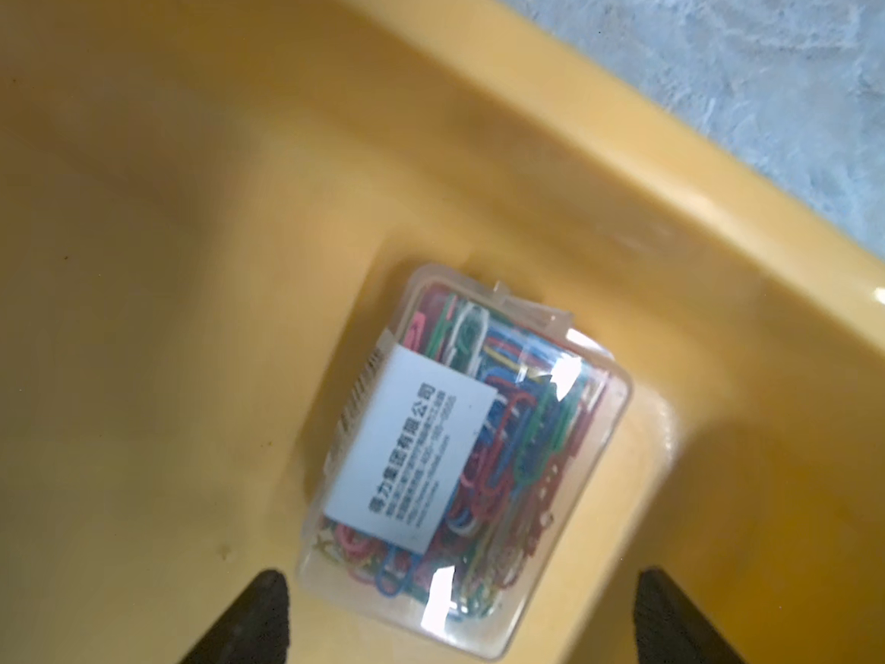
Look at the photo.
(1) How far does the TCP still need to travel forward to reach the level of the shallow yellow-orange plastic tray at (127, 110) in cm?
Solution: 5.1 cm
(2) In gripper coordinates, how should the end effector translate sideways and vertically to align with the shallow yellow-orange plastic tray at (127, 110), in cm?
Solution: left by 7.0 cm, then up by 7.3 cm
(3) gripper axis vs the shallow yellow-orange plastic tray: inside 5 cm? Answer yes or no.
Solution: no
